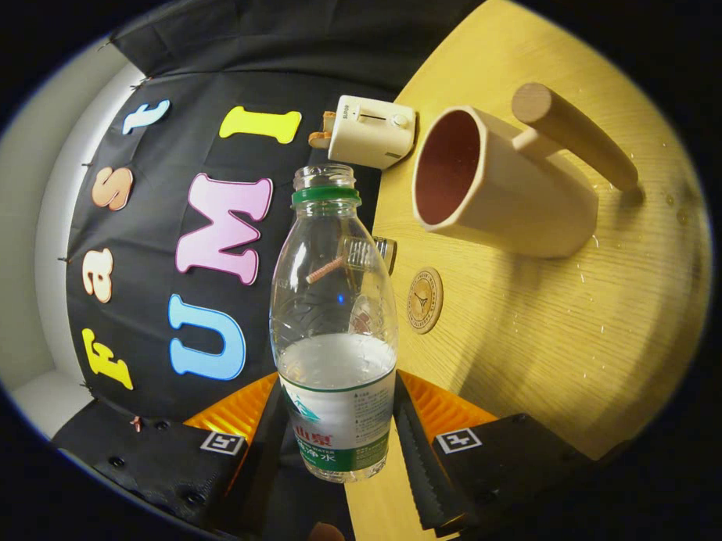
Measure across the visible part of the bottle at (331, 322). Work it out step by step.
Real span: about 5.7 cm
Edge pixels: (269, 322), (396, 322)
Span in the image = 396 - 269 = 127 px
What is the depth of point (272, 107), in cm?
72.1
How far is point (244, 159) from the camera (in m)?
0.715
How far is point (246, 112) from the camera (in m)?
0.709
